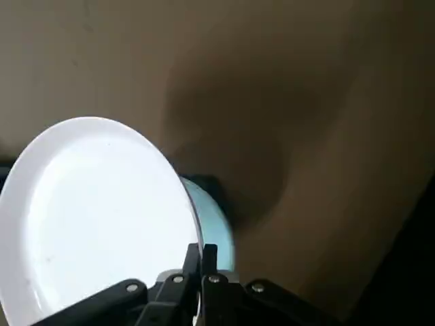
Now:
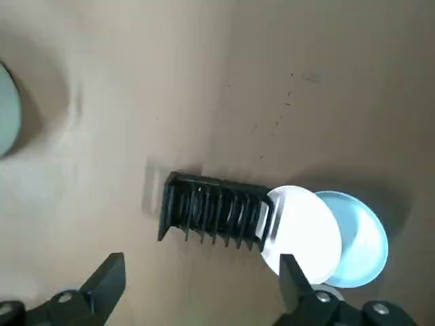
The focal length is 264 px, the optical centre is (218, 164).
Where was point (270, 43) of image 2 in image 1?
out of view
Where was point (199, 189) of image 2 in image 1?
out of view
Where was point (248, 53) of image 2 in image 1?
out of view
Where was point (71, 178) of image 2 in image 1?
out of view
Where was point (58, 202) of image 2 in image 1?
out of view
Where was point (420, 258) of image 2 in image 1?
[293, 234]
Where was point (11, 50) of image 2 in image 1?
out of view
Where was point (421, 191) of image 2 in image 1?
[296, 160]
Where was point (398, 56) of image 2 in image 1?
out of view
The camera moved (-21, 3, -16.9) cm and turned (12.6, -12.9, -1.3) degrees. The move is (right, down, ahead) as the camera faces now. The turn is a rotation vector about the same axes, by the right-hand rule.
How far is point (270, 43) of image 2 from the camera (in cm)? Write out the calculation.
In image 1: out of view, so can't triangulate
Depth ≈ 49.0 cm
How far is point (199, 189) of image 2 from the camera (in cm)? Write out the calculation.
In image 1: out of view, so can't triangulate
Depth ≈ 52.4 cm
